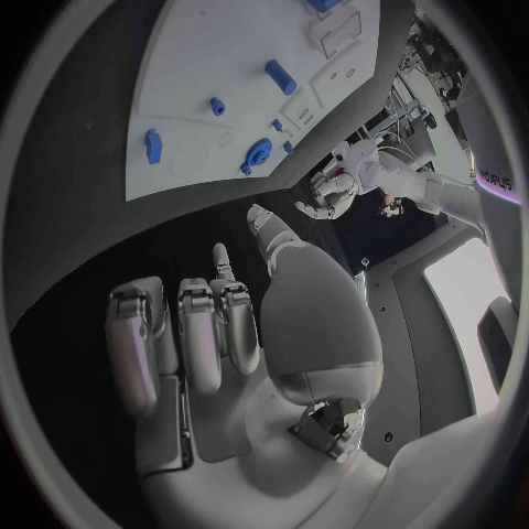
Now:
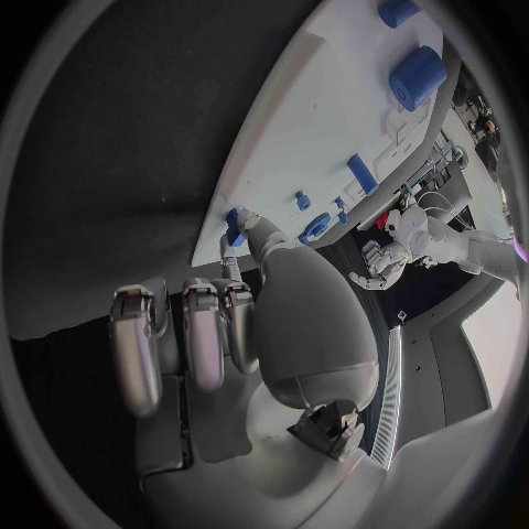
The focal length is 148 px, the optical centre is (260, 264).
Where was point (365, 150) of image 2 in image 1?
[287, 59]
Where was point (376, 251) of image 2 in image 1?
[323, 181]
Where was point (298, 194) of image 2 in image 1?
[212, 100]
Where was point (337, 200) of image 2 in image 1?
[275, 122]
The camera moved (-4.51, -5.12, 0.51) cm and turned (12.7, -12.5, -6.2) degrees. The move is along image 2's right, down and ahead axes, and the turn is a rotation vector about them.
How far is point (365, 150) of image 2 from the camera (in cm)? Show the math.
In image 1: (287, 59)
Lens distortion: too large to triangulate
Estimated depth ~ 12.8 cm
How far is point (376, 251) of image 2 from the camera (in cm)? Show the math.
In image 1: (323, 181)
Lens distortion: too large to triangulate
Estimated depth ~ 30.2 cm
